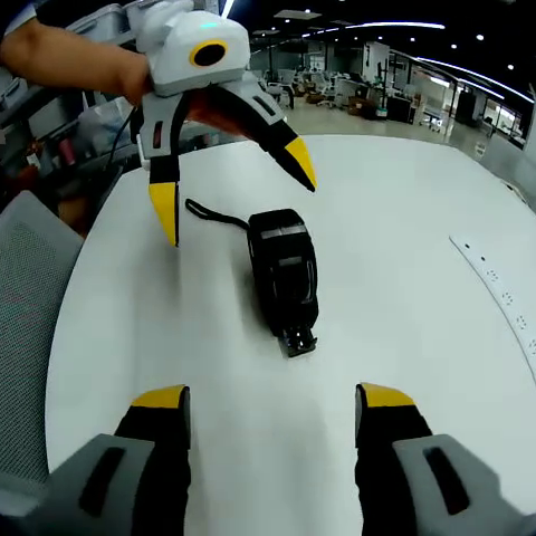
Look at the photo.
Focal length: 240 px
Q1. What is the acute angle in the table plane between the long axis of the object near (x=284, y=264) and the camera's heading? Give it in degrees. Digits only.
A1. 28

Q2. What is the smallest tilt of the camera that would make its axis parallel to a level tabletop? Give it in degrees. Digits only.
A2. 49

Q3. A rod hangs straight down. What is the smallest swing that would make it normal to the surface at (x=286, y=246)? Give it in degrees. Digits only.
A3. 27

